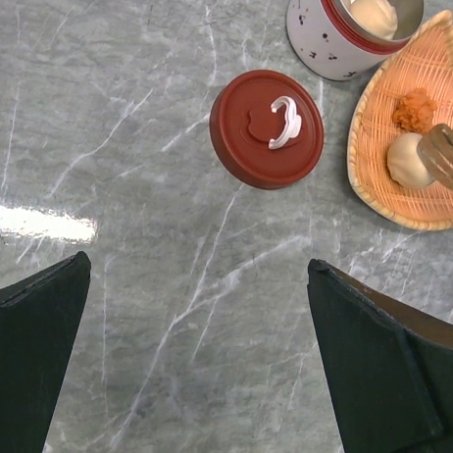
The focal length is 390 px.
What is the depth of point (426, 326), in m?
0.08
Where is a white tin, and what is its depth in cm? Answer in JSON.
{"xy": [331, 41], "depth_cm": 35.9}
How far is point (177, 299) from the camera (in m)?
0.33
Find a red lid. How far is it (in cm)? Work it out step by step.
Location: (268, 128)
Edges: (239, 75), (293, 183)
Size in the image = √((293 - 239)² + (183 - 75)²) = 121 px
Physical size ≈ 11.3 cm
Depth = focal length · physical size / size in the image = 390 · 11.3 / 121 = 36.4 cm
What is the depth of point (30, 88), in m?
0.31
